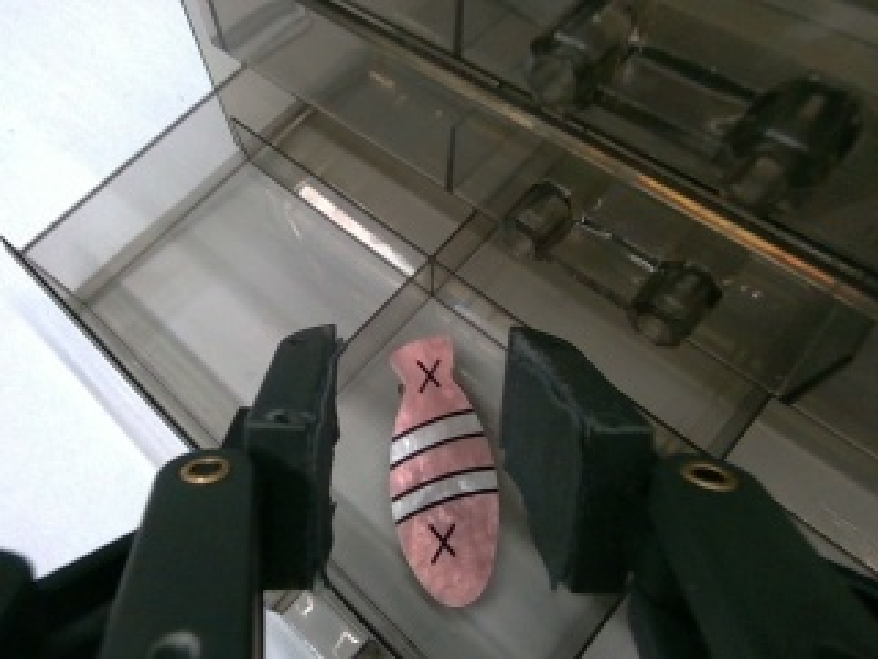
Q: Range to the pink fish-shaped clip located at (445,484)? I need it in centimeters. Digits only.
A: 11.2
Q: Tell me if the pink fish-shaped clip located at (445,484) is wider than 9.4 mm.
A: Yep.
